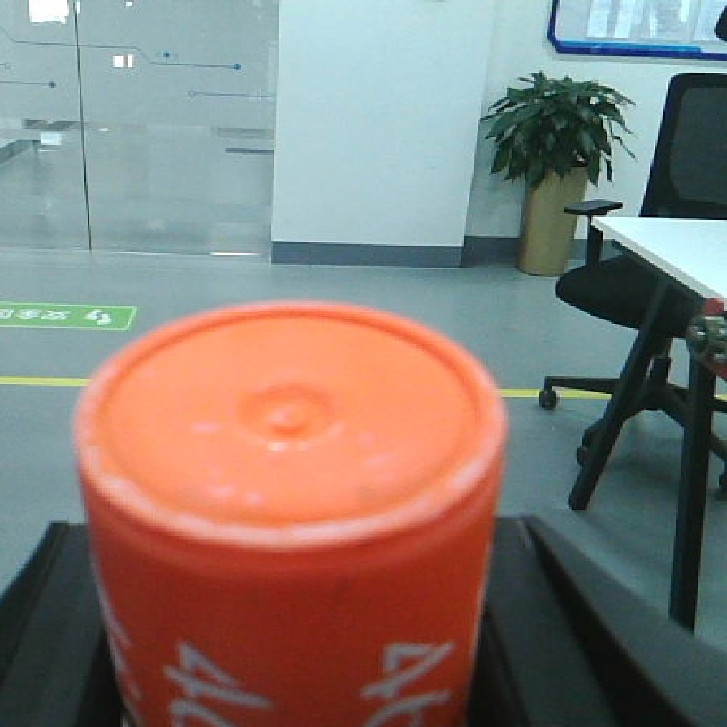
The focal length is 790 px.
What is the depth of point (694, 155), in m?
2.419
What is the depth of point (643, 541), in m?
1.919
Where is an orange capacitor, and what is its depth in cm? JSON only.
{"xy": [287, 480], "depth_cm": 7.3}
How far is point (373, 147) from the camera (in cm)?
377.3
